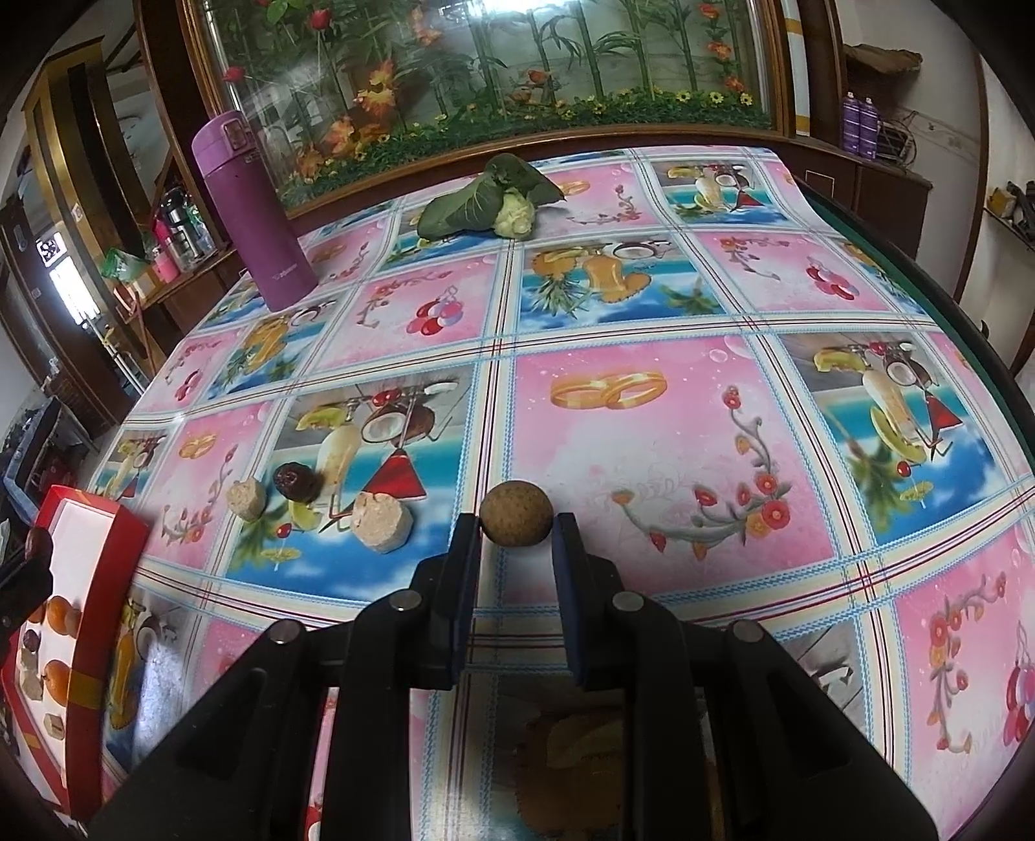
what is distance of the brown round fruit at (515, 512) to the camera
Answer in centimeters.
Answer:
The brown round fruit at (515, 512) sits about 11.7 centimeters away.
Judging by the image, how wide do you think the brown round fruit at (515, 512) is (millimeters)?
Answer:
Approximately 23 millimeters.
